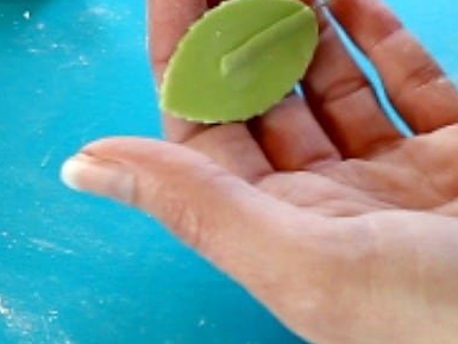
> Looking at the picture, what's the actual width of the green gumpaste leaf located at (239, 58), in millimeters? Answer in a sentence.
For the green gumpaste leaf located at (239, 58), the width is 35 millimeters.
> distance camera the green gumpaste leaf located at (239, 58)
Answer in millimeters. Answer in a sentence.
In this image, the depth of the green gumpaste leaf located at (239, 58) is roughly 502 millimeters.
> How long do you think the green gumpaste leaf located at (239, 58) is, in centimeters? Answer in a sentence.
The span of the green gumpaste leaf located at (239, 58) along its longest direction is 5.4 centimeters.
